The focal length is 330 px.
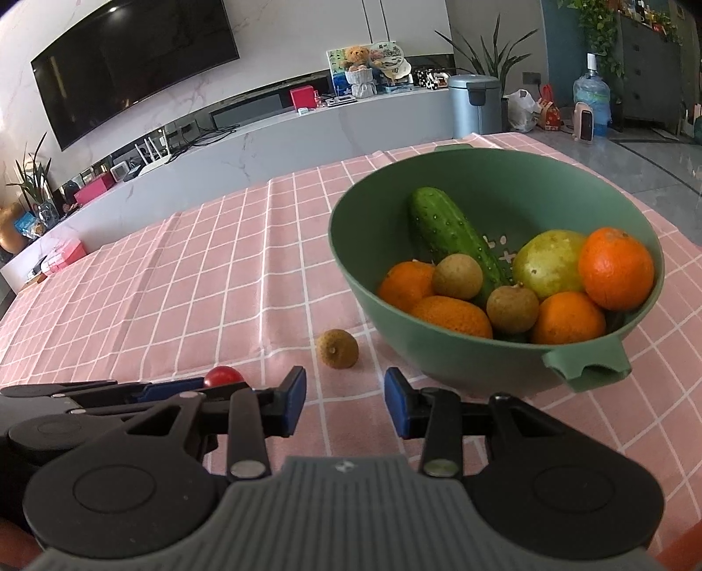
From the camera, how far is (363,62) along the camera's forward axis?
4.475 feet

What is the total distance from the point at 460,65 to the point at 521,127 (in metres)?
0.509

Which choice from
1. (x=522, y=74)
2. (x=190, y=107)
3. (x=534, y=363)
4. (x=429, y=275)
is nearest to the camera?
(x=534, y=363)

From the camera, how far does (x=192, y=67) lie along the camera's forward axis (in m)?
1.189

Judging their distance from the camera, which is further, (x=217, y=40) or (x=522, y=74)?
(x=522, y=74)

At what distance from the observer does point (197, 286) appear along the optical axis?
0.992ft

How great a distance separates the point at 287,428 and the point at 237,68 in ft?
5.943

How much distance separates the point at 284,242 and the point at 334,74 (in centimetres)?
156.6

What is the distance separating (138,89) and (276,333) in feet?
5.769

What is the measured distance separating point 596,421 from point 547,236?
0.109m

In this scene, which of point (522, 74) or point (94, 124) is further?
point (522, 74)

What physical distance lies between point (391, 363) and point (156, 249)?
35.7 cm

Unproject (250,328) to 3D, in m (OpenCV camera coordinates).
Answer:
(-0.073, 0.024, 0.243)

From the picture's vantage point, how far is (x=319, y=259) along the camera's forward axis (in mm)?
290

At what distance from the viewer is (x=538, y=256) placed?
15.7cm

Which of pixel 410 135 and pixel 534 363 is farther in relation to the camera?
pixel 410 135

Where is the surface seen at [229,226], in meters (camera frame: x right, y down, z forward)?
(-0.146, -0.088, 0.386)

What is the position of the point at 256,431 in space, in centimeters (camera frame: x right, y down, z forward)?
(-2.2, 3.3, 7.4)

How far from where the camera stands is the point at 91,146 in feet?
4.396

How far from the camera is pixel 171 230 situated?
0.425 meters

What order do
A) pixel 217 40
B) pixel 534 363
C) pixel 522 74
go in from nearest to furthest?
pixel 534 363 < pixel 217 40 < pixel 522 74

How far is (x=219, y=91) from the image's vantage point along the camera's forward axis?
4.546 ft

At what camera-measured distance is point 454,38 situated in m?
1.364
